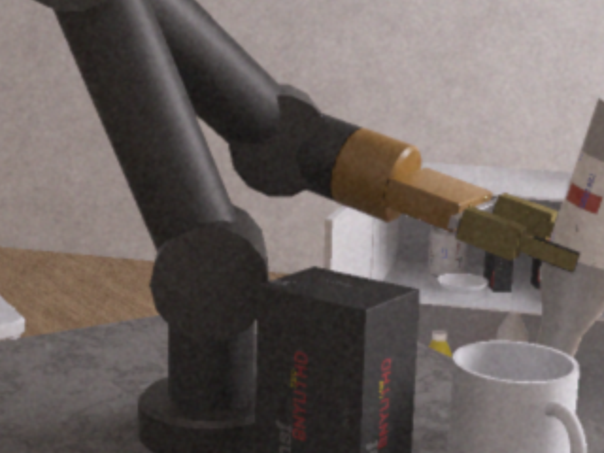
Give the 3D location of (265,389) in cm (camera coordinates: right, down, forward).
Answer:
(-2.5, 10.9, 74.1)

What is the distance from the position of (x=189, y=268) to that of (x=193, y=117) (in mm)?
108

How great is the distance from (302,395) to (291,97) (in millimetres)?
282

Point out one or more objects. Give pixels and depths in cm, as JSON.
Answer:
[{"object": "bottle", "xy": [603, 216], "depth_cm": 80.8}, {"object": "box", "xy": [335, 393], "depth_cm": 70.5}]

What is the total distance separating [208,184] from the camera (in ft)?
2.615

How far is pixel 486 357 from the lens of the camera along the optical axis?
2.643ft

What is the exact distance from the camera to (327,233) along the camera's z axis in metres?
1.912

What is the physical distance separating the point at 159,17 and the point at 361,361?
0.294 meters

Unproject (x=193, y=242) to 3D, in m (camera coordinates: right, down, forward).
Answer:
(-0.076, 0.011, 0.781)

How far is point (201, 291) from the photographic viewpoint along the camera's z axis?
0.790 metres

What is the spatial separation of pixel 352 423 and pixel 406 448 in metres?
0.066

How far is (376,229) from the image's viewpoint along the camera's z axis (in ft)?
7.399

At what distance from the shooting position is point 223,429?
31.70 inches

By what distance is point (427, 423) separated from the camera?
0.901 m

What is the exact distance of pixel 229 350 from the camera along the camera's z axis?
32.24 inches
